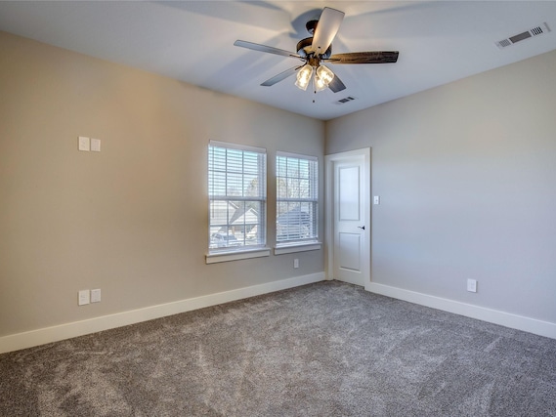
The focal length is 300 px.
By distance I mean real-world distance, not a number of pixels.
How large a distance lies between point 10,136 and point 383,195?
13.4ft

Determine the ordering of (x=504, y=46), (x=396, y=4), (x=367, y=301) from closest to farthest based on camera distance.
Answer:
(x=396, y=4) → (x=504, y=46) → (x=367, y=301)

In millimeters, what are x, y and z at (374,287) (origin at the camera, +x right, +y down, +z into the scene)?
(1369, 1120, 4188)

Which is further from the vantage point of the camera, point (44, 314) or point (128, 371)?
point (44, 314)

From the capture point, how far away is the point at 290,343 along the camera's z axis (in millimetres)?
2638

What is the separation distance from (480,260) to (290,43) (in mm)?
2958

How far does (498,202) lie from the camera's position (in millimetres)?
3063

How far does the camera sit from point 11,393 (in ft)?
6.35

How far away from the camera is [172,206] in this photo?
3.37 metres

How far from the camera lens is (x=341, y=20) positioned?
1.87 meters

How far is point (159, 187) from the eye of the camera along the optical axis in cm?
327

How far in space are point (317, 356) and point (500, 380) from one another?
50.8 inches

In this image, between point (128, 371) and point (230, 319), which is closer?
point (128, 371)

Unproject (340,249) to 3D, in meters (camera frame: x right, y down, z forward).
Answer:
(1.01, 0.67, 4.80)

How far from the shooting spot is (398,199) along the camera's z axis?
3957mm

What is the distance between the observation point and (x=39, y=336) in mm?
2613

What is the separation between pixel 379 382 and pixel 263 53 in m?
2.87

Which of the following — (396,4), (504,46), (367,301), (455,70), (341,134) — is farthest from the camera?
(341,134)

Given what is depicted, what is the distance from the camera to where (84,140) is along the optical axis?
9.29 ft

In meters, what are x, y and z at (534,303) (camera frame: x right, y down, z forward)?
(2.47, 0.92, 2.85)

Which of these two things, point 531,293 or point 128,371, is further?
point 531,293

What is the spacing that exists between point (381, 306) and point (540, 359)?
4.98 ft

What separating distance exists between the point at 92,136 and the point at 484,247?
4170mm
